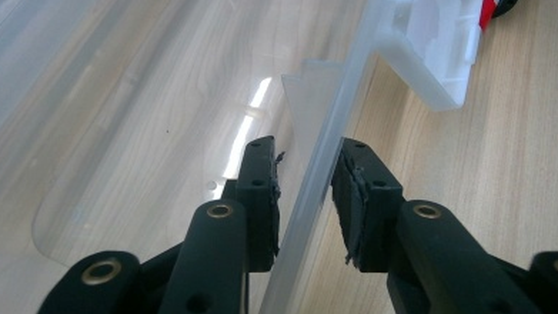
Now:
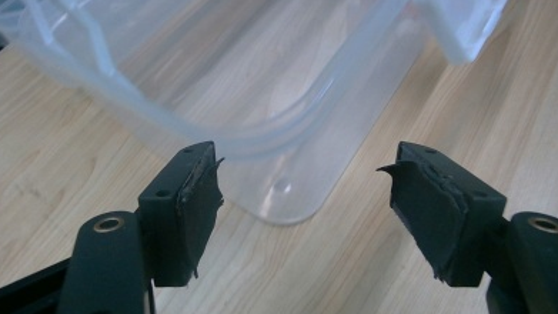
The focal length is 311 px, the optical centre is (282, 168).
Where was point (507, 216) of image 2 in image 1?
hidden
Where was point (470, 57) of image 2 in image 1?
[456, 101]
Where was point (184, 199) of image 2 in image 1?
on the gripper
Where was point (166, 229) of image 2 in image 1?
on the gripper
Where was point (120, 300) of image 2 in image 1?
on the gripper
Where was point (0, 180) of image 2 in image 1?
out of view
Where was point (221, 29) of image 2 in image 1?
[121, 67]
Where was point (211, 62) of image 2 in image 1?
[117, 118]
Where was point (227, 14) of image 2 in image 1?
[125, 45]
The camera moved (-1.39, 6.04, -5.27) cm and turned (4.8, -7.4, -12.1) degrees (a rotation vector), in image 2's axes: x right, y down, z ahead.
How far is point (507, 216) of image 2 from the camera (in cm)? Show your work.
Same point in image 1: hidden, so can't triangulate
Depth ≈ 17.6 cm
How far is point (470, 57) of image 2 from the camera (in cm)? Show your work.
Same point in image 1: (456, 101)
Lens distortion: small
Corrected for the turn = (456, 101) rotated by (-4.8, 7.4, 12.1) degrees = (519, 168)
Shift in y = 168 − 57 = 111 px
Pixels from centre = 168 − 168 = 0 px
Depth = (focal length × move down − pixels from centre × move ahead) / shift = (311 × 6.04 − 0 × (-5.27)) / 111 = (1878.44 − 0) / 111 = 1878.44 / 111 = 16.9 cm
